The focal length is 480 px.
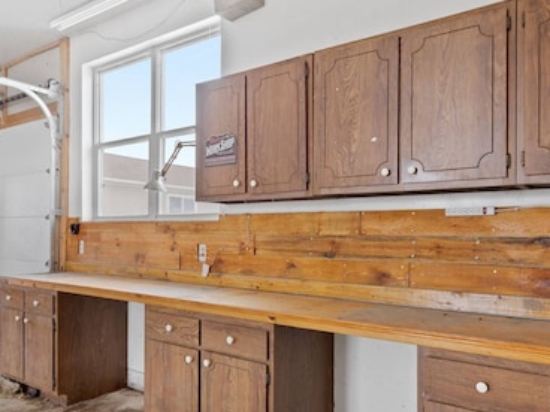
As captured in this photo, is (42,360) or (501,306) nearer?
(501,306)

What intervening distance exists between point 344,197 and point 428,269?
1.84 feet

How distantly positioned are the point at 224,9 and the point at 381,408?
250 cm

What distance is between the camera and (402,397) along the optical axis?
7.88 ft

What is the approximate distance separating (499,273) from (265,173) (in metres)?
1.22

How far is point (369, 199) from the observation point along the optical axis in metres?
2.51

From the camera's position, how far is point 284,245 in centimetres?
280

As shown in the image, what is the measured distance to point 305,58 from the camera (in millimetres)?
2487

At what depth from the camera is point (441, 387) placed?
5.55ft

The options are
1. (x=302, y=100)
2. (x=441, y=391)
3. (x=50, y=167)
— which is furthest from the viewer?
(x=50, y=167)

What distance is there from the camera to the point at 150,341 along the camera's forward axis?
2.64 metres

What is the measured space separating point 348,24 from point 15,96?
3.71 metres

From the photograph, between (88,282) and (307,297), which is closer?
(307,297)

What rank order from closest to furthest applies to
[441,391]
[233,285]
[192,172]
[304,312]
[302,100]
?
1. [441,391]
2. [304,312]
3. [302,100]
4. [233,285]
5. [192,172]

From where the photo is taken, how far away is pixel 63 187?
4.24 metres

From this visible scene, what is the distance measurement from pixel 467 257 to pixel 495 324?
0.42 metres

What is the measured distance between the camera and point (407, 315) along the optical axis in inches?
80.7

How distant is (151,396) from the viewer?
8.60ft

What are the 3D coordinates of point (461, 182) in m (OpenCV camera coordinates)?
(0.75, -0.09, 1.99)

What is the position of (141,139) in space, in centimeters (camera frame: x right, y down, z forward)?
(-107, -52, 389)

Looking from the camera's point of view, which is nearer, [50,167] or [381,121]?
[381,121]

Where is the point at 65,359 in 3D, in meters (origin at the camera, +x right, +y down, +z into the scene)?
(-1.46, 1.07, 3.24)

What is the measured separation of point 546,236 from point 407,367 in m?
0.91
